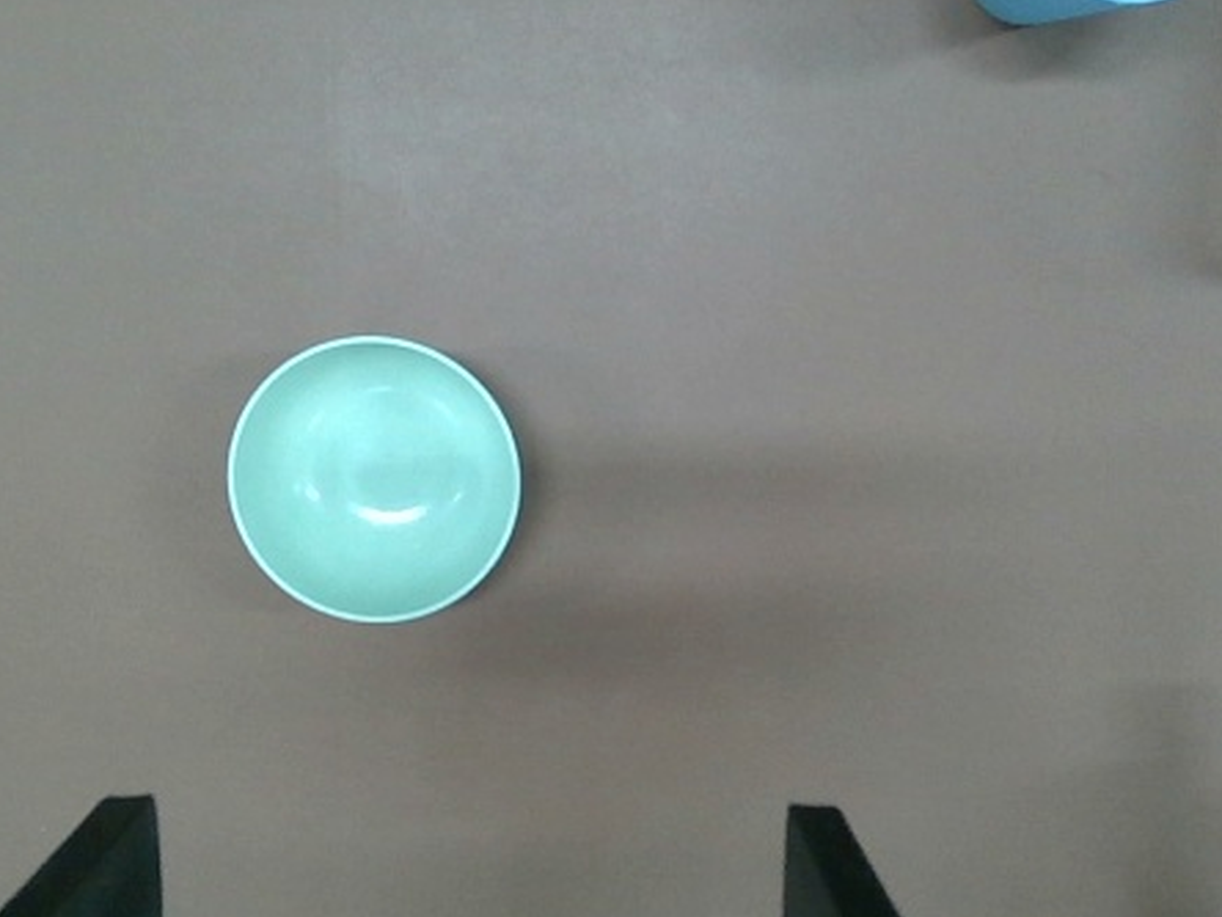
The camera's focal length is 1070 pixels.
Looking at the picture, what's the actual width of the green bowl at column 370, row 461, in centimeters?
Side to side, the width of the green bowl at column 370, row 461 is about 13.6 cm.

